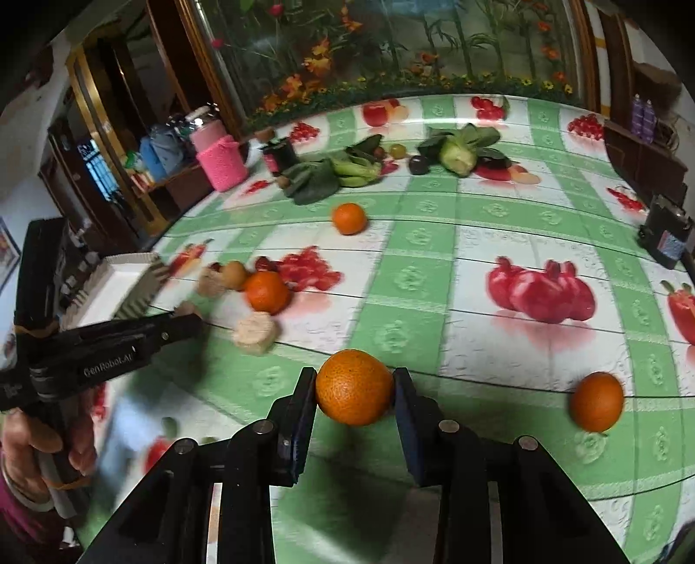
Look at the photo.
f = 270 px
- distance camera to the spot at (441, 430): 7.4 centimeters
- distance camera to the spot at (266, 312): 18.7 centimeters
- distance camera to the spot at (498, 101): 29.6 centimeters
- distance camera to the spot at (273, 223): 29.6 centimeters
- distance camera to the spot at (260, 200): 35.9 centimeters
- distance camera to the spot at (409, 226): 22.5 centimeters
